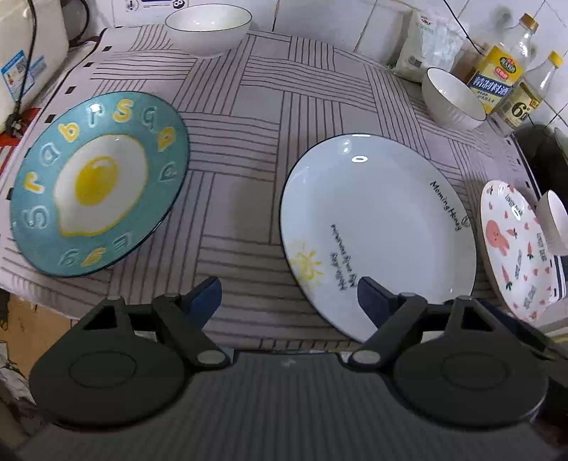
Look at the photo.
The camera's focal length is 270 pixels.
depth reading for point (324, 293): 0.188m
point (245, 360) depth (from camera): 0.061m
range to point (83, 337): 0.057m
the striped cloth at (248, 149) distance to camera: 0.239m
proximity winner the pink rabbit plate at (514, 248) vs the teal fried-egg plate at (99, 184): the teal fried-egg plate
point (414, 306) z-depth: 0.083m
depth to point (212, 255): 0.192m
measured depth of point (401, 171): 0.260m
